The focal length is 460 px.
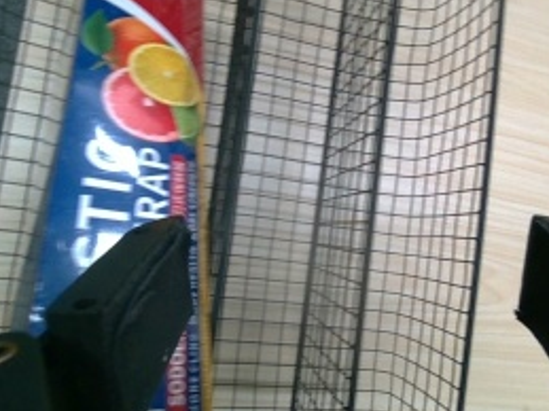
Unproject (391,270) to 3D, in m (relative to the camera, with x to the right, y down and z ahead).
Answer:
(0.088, 0.049, 0.341)

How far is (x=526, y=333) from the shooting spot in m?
0.360

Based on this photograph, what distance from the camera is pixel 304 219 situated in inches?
13.07

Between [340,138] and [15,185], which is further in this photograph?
[340,138]

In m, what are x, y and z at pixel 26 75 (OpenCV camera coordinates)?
(-0.154, -0.081, 0.299)

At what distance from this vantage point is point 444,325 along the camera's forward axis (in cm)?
34.4

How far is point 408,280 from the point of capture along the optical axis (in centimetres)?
34.2

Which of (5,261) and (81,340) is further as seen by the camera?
(5,261)

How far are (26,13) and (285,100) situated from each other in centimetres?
17.2

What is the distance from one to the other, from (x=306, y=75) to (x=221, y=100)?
0.065 meters

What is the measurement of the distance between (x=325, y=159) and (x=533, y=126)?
0.608 ft

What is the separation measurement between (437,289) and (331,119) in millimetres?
152

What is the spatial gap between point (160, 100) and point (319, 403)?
0.238 m

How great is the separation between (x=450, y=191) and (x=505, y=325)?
0.119m

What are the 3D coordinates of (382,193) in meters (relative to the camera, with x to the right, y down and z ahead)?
(0.082, -0.009, 0.343)

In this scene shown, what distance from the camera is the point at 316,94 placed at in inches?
13.27

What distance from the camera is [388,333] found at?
1.106ft

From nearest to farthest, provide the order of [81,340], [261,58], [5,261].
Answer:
[81,340], [5,261], [261,58]

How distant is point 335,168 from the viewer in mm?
331

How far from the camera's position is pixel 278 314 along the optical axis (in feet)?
1.071

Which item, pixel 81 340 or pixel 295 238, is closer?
pixel 81 340

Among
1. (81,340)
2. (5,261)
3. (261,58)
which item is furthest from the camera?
(261,58)

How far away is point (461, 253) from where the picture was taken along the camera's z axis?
13.86 inches
